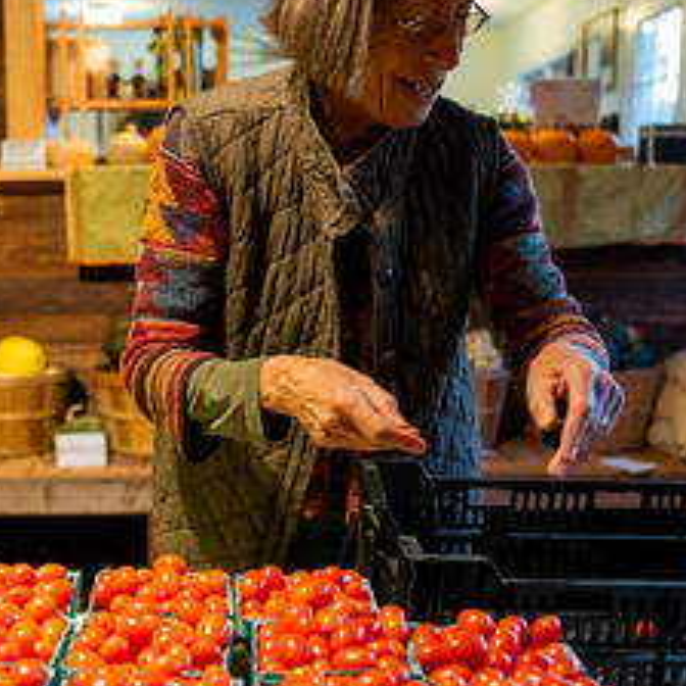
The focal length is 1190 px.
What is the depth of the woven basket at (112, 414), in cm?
351.0
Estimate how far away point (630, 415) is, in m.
3.625
